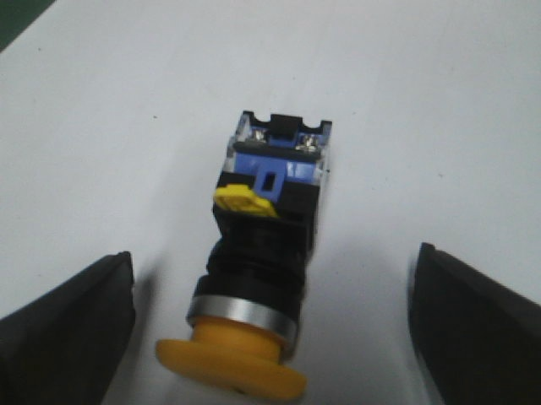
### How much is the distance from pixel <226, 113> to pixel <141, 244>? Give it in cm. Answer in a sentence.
It comes to 7 cm.

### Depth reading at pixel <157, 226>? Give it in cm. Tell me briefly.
Depth: 15 cm.

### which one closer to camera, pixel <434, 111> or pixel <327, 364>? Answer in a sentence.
That would be pixel <327, 364>.

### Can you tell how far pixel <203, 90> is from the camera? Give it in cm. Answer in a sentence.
Pixel <203, 90> sits about 19 cm away.

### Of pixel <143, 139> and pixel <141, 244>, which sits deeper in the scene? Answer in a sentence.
Pixel <143, 139> is the farther one.

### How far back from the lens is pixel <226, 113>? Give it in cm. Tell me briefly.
18 cm or so.

